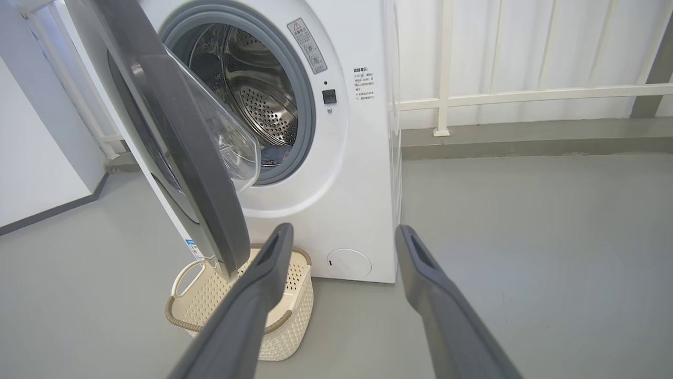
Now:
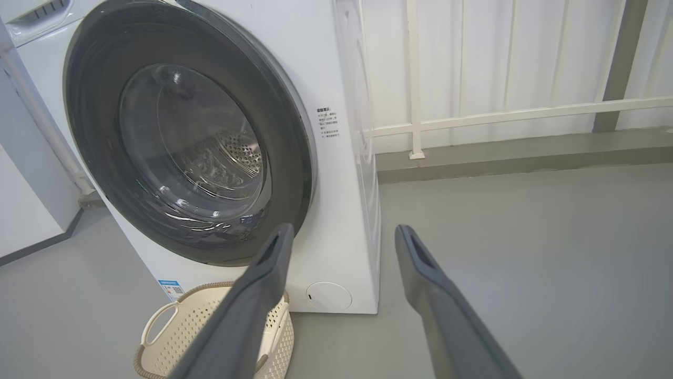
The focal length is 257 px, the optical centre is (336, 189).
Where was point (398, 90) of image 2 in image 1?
[427, 62]
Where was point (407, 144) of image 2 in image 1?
[432, 120]
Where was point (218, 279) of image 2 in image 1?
hidden
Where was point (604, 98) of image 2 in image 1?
[648, 80]
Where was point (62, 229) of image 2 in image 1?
[89, 191]
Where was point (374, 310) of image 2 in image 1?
[392, 280]
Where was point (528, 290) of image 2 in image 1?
[550, 271]
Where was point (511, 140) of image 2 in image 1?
[542, 121]
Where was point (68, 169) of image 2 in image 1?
[94, 133]
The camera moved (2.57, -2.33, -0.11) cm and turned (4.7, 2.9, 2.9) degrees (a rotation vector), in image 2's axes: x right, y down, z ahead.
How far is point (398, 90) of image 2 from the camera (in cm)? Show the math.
Same point in image 1: (427, 62)
Lens distortion: small
Without the rotation = (427, 62) rotated by (-4.7, -2.9, -2.9) degrees = (404, 85)
Parallax in x = 404 - 398 = 6 px, too small to triangulate
Depth ≈ 109.1 cm
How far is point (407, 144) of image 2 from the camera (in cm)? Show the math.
Same point in image 1: (432, 120)
Lens distortion: small
Without the rotation = (432, 120) rotated by (-4.7, -2.9, -2.9) degrees = (413, 139)
Parallax in x = 413 - 407 = 6 px, too small to triangulate
Depth ≈ 119.6 cm
